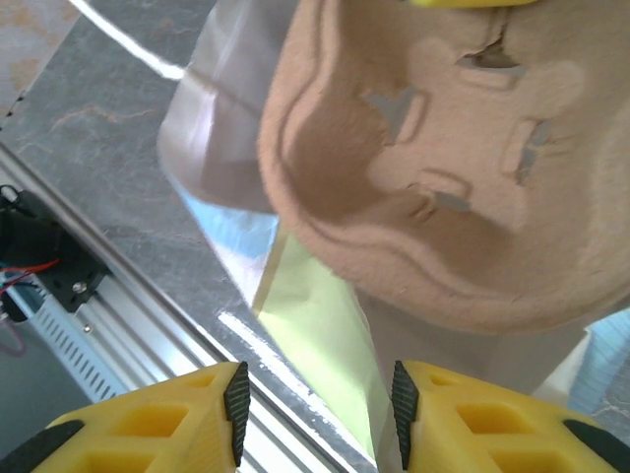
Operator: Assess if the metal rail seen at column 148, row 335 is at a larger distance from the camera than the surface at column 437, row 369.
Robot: yes
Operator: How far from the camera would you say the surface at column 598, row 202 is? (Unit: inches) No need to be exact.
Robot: 3
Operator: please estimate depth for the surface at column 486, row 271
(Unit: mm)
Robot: 96
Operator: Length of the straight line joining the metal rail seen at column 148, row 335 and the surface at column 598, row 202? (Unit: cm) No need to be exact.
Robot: 43
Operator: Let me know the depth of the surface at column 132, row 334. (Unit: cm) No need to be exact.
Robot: 42
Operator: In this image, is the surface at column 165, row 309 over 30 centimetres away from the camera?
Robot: yes
